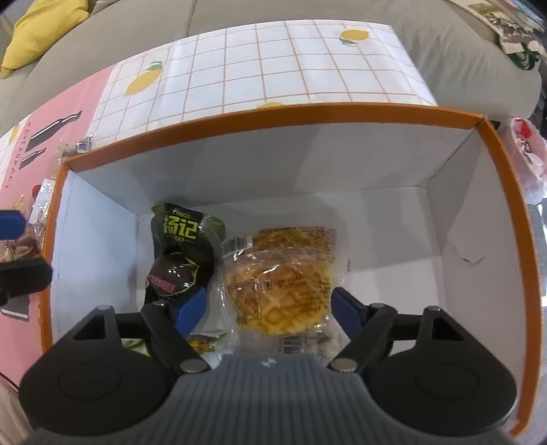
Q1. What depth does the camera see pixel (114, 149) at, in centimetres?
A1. 12.9

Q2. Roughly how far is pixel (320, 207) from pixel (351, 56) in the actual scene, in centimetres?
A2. 24.4

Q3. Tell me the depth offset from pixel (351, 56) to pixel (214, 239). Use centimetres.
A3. -7.2

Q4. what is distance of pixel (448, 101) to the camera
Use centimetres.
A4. 47.8

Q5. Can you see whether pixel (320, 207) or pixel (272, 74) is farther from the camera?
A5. pixel (272, 74)

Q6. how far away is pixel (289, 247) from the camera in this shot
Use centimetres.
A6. 17.5

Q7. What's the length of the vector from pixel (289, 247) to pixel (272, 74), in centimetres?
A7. 23.6

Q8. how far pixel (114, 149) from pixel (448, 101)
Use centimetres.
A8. 71.1

